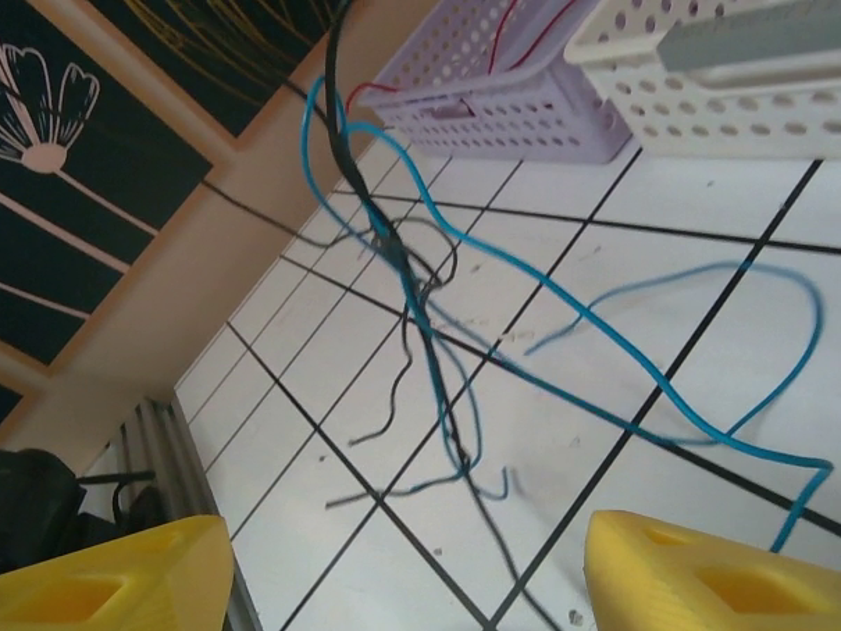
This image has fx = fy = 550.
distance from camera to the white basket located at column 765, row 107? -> 9.0in
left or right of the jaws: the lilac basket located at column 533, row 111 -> Right
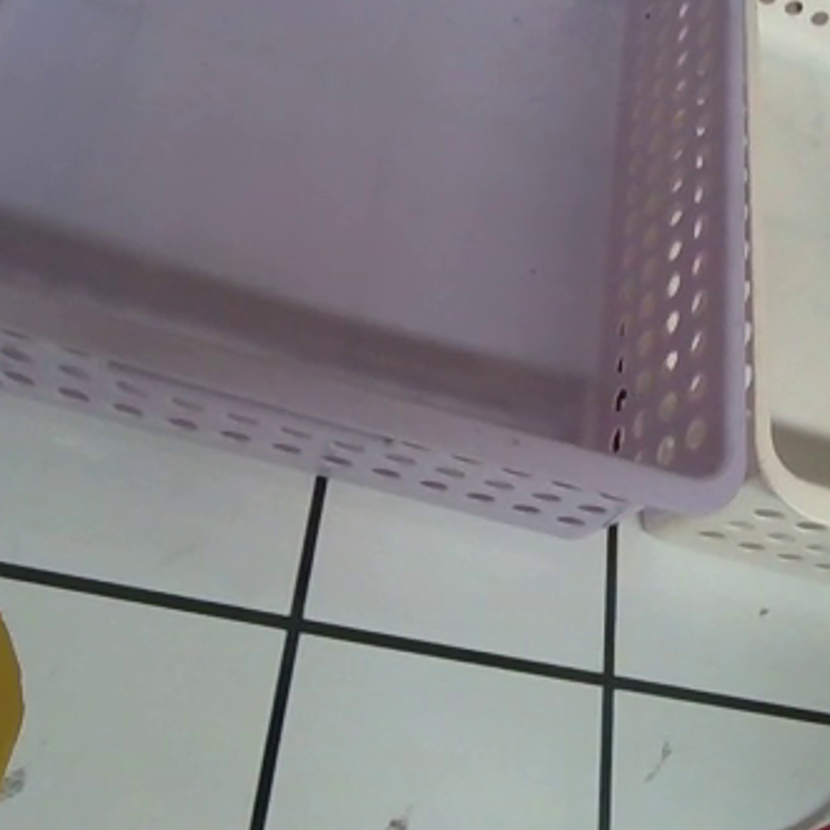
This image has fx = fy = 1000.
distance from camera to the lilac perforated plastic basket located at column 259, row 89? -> 14.3in
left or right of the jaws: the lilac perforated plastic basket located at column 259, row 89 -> Left
